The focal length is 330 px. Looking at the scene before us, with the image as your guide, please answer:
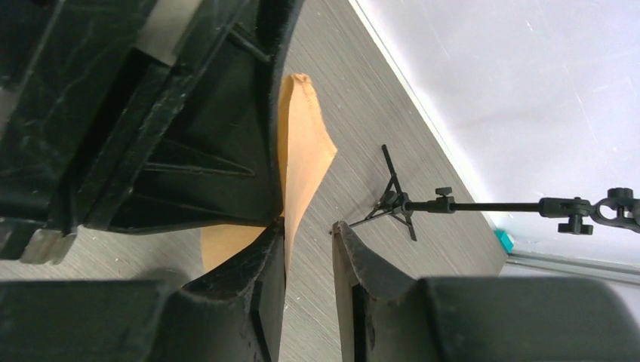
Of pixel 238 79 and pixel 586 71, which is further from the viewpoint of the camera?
pixel 586 71

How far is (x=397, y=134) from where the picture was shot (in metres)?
0.608

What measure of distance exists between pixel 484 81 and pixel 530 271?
472 millimetres

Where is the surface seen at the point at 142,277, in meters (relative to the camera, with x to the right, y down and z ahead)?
(-0.210, 0.112, 0.392)

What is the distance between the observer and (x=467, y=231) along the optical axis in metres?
0.700

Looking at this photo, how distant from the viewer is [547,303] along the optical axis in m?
0.032

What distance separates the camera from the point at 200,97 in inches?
3.64

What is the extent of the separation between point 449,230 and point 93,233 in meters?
0.609

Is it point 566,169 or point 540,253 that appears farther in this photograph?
point 540,253

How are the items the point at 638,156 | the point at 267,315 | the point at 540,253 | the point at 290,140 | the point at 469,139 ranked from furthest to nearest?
1. the point at 540,253
2. the point at 469,139
3. the point at 638,156
4. the point at 290,140
5. the point at 267,315

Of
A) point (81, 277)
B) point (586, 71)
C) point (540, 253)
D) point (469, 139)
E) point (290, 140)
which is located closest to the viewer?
point (290, 140)

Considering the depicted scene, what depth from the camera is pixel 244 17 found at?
0.268 feet

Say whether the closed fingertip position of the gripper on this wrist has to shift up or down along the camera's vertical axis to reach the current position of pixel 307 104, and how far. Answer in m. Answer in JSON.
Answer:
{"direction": "up", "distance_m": 0.048}

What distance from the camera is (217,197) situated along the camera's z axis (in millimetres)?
120

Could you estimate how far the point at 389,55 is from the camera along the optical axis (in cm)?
60.5

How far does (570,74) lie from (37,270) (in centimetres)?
70.9

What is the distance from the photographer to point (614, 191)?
1.002 feet

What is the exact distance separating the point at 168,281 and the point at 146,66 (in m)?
0.399

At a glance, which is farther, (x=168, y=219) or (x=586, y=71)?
(x=586, y=71)

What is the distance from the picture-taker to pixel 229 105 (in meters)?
0.099

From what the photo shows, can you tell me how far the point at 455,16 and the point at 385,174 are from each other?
0.273 meters

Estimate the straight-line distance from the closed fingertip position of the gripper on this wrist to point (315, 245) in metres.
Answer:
0.372

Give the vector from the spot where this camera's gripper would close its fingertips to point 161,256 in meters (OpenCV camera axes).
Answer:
(-0.189, 0.071, 0.254)

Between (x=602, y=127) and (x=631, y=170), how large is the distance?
85 millimetres

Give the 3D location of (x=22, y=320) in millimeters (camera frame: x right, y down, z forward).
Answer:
(-28, 13, 31)

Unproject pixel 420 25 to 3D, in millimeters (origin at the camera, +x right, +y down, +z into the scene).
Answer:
(175, -268, 543)

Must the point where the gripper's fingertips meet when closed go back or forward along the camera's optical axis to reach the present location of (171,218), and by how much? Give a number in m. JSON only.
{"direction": "back", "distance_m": 0.042}
